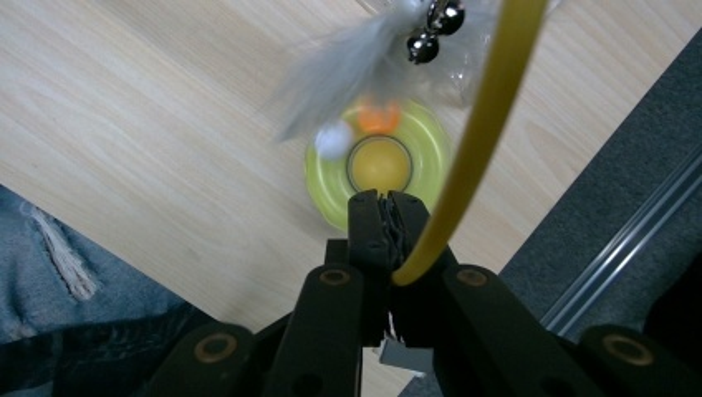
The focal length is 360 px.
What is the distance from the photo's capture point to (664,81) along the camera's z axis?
36.02 inches

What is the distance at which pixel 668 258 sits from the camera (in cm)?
100.5

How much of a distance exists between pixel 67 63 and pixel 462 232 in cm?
29.7

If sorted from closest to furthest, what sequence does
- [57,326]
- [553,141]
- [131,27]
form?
[131,27] < [553,141] < [57,326]

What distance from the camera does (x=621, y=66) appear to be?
0.256 meters

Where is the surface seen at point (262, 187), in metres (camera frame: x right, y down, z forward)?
(-0.063, -0.007, 0.256)

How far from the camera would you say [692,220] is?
0.987m

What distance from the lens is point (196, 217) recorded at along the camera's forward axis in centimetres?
25.7

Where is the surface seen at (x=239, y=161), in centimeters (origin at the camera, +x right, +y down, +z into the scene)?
(-7.8, -2.6, 25.2)

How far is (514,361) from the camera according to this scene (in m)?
0.052

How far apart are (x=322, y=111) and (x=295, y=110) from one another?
18 millimetres

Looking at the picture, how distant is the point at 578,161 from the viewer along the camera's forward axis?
266mm

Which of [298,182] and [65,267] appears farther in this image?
[65,267]

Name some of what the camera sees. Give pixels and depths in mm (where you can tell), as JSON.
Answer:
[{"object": "thin yellow wand", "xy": [487, 124]}, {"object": "metal rail", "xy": [629, 240], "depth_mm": 988}, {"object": "yellow-green disc toy", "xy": [426, 139]}, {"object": "grey feather", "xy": [348, 68], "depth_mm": 245}]

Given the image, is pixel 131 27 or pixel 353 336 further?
pixel 131 27

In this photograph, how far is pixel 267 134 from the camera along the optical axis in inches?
9.86

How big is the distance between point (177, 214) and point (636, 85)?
344 mm

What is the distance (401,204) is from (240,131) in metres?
0.166
